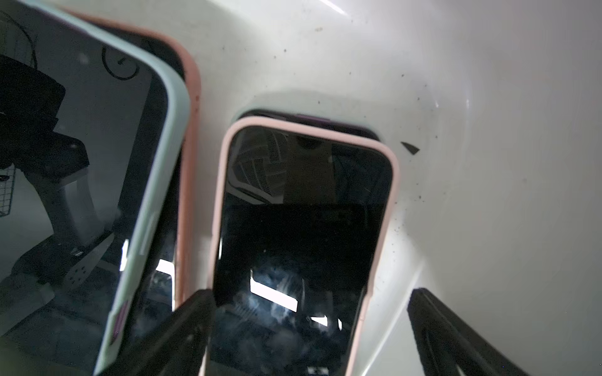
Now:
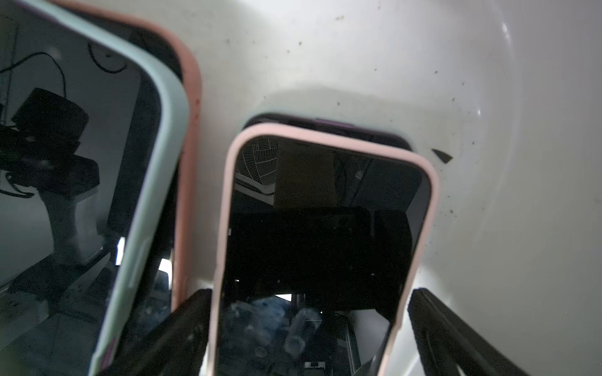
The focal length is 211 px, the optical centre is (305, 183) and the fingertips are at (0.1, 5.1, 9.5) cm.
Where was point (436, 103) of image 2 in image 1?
[403, 102]
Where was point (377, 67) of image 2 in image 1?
[352, 71]
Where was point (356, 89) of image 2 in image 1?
[333, 90]
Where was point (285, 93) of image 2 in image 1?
[272, 93]
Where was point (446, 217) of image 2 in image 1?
[415, 203]
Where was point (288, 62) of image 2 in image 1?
[275, 66]
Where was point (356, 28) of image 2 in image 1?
[334, 37]
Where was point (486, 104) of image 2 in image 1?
[446, 104]
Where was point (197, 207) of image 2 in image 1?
[195, 192]
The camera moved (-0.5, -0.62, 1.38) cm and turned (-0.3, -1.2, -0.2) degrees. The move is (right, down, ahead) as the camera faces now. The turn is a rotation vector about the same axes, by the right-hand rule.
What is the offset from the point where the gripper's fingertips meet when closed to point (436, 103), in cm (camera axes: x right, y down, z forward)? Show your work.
In image 1: (403, 102)
Lens distortion: small
Corrected for the turn = (403, 102) rotated by (0.3, 1.2, 0.2) degrees = (409, 100)
Parallax in x = 409 − 436 = -27 px
Pixels from centre = 409 − 305 = 104 px
Depth = (focal length × move right − pixels from centre × move ahead) ÷ parallax = (211 × (-0.5) − 104 × 1.38) ÷ (-27) = (-105.5 − 143.52) ÷ (-27) = -249.02 ÷ (-27) = 9.2 cm
Right of the camera ≈ 5.7 cm
Down from the camera ≈ -3.3 cm
Offset = (right, down, depth) − fingertips = (5.7, -3.3, 9.2) − (0.1, 5.1, 9.5) = (5.6, -8.4, -0.3) cm
Would closing now pinch that exact spot? no
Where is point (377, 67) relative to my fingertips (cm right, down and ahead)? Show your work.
In image 1: (352, 71)
Lens distortion: small
Corrected for the turn = (352, 71) rotated by (0.3, 1.2, 0.2) degrees = (357, 69)
Parallax in x = 357 − 377 = -20 px
Pixels from centre = 357 − 305 = 52 px
Depth = (focal length × move right − pixels from centre × move ahead) ÷ parallax = (211 × (-0.5) − 52 × 1.38) ÷ (-20) = (-105.5 − 71.76) ÷ (-20) = -177.26 ÷ (-20) = 8.9 cm
Right of the camera ≈ 3.0 cm
Down from the camera ≈ -4.6 cm
Offset = (right, down, depth) − fingertips = (3.0, -4.6, 8.9) − (0.1, 5.1, 9.5) = (2.9, -9.7, -0.6) cm
Would closing now pinch that exact spot? no
